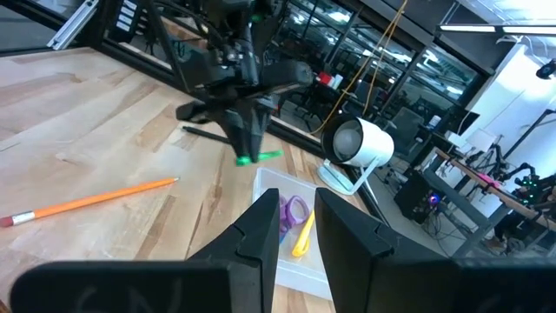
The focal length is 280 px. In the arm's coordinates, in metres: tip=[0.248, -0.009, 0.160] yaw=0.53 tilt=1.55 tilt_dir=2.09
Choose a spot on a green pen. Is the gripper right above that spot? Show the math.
Green pen: at (244, 160)
Spot straight below the gripper: below the image
Error right in the image ≈ -0.012 m
Error up in the image ≈ 0.228 m
Image right, in the arm's axes = (cos(yaw), sin(yaw)) = (cos(0.53), sin(0.53)) = (0.863, 0.506)
Image up, in the arm's axes = (-sin(yaw), cos(yaw)) = (-0.506, 0.863)
Move = error right × image right + error up × image up = -0.012 × (0.863, 0.506) + 0.228 × (-0.506, 0.863) = (-0.126, 0.191) m
New position = tip + move = (0.248, -0.009) + (-0.126, 0.191) = (0.122, 0.182) m
Distance to move = √((-0.126)² + 0.191²) = 0.229 m
Lined up (within 0.02 m)? 0.229 ≥ 0.02, so no
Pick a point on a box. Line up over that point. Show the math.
Box: at (300, 270)
Spot straight below the gripper: below the image
Error right in the image ≈ 0.087 m
Error up in the image ≈ 0.141 m
Image right, in the arm's axes = (cos(yaw), sin(yaw)) = (cos(0.53), sin(0.53)) = (0.863, 0.506)
Image up, in the arm's axes = (-sin(yaw), cos(yaw)) = (-0.506, 0.863)
Move = error right × image right + error up × image up = 0.087 × (0.863, 0.506) + 0.141 × (-0.506, 0.863) = (0.004, 0.166) m
New position = tip + move = (0.248, -0.009) + (0.004, 0.166) = (0.252, 0.157) m
Distance to move = √(0.004² + 0.166²) = 0.166 m
Lined up to begin with (within 0.02 m)? 0.166 ≥ 0.02, so no
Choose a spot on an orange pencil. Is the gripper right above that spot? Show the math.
Orange pencil: at (29, 216)
Spot straight below the gripper: below the image
Error right in the image ≈ -0.166 m
Error up in the image ≈ 0.110 m
Image right, in the arm's axes = (cos(yaw), sin(yaw)) = (cos(0.53), sin(0.53)) = (0.863, 0.506)
Image up, in the arm's axes = (-sin(yaw), cos(yaw)) = (-0.506, 0.863)
Move = error right × image right + error up × image up = -0.166 × (0.863, 0.506) + 0.110 × (-0.506, 0.863) = (-0.199, 0.011) m
New position = tip + move = (0.248, -0.009) + (-0.199, 0.011) = (0.049, 0.002) m
Distance to move = √((-0.199)² + 0.011²) = 0.199 m
Lined up (within 0.02 m)? 0.199 ≥ 0.02, so no
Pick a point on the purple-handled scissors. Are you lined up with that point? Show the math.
Purple-handled scissors: at (290, 221)
Spot straight below the gripper: below the image
Error right in the image ≈ 0.090 m
Error up in the image ≈ 0.259 m
Image right, in the arm's axes = (cos(yaw), sin(yaw)) = (cos(0.53), sin(0.53)) = (0.863, 0.506)
Image up, in the arm's axes = (-sin(yaw), cos(yaw)) = (-0.506, 0.863)
Move = error right × image right + error up × image up = 0.090 × (0.863, 0.506) + 0.259 × (-0.506, 0.863) = (-0.053, 0.269) m
New position = tip + move = (0.248, -0.009) + (-0.053, 0.269) = (0.195, 0.260) m
Distance to move = √((-0.053)² + 0.269²) = 0.274 m
Lined up (within 0.02 m)? 0.274 ≥ 0.02, so no
